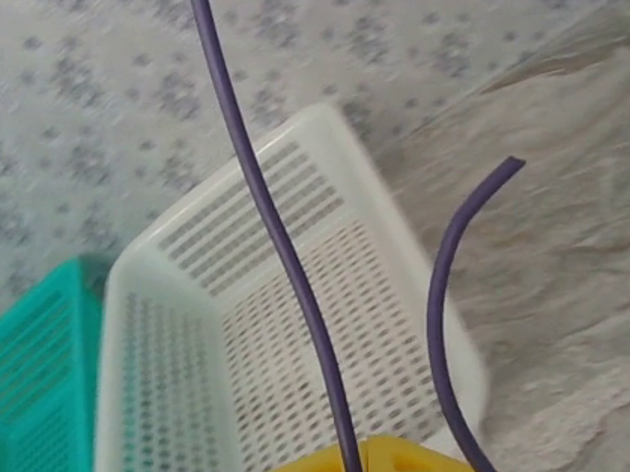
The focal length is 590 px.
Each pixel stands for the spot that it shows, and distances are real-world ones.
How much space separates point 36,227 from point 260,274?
0.800 ft

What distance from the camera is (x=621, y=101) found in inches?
17.86

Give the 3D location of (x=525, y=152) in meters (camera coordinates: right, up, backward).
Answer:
(0.177, 0.070, -0.483)

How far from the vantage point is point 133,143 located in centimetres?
58.3

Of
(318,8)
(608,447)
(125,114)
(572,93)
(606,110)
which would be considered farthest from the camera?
(125,114)

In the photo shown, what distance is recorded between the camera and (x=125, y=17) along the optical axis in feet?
1.660

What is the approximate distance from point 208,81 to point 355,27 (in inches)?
5.69

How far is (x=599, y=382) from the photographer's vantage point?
0.341 metres

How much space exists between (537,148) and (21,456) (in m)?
0.625

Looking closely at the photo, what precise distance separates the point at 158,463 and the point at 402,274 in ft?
0.757

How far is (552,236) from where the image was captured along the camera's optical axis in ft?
1.380

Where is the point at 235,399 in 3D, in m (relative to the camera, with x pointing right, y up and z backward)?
(-0.068, -0.141, -0.509)

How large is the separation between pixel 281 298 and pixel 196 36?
9.65 inches

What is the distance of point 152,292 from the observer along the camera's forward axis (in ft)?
1.825

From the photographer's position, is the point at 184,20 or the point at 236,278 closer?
the point at 184,20

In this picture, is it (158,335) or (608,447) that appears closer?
(608,447)

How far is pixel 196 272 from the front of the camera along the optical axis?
0.579m

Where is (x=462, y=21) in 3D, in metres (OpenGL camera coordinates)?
(0.140, 0.203, -0.549)

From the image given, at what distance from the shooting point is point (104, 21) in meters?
0.506

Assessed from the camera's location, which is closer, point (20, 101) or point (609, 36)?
point (609, 36)

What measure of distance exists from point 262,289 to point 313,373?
0.418 ft

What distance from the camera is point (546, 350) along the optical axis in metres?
0.373

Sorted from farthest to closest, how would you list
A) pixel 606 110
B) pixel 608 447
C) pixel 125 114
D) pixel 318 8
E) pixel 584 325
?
pixel 125 114, pixel 318 8, pixel 606 110, pixel 584 325, pixel 608 447
